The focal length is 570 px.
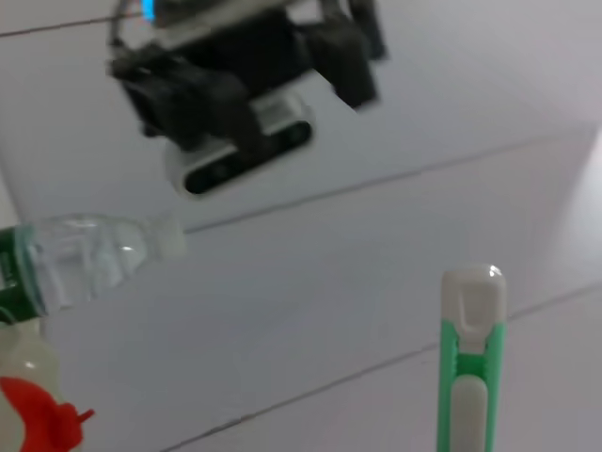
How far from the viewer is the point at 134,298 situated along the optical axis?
0.805 metres

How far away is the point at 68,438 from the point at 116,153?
50.2cm

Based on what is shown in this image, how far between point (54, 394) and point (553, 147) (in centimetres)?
96.2

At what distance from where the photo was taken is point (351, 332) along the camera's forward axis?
70.8cm

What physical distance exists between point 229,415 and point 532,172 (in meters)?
0.698

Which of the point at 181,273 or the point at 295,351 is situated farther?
the point at 181,273

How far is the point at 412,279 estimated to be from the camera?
79.1cm

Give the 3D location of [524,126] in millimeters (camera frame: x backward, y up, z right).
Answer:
(-1077, 189, 407)

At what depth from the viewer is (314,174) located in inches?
38.22

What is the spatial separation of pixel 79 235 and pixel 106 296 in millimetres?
485

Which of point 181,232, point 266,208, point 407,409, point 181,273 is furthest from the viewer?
point 266,208

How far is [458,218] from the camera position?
91.1 cm

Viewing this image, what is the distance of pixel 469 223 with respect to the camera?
898mm

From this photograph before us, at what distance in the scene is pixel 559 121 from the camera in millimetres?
1099

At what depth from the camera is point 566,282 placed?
2.493 ft

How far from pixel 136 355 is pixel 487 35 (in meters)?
0.735

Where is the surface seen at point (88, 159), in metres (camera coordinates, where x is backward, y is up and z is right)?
(-0.828, 0.098, -0.315)

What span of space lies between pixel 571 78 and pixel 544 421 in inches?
28.00

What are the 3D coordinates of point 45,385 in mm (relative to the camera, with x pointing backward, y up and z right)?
(-480, -132, -218)

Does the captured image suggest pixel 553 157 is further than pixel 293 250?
Yes

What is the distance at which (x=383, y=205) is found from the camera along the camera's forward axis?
0.963 m

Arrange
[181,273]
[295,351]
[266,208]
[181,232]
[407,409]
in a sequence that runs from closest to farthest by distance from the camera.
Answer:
[181,232], [407,409], [295,351], [181,273], [266,208]

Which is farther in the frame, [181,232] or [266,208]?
[266,208]
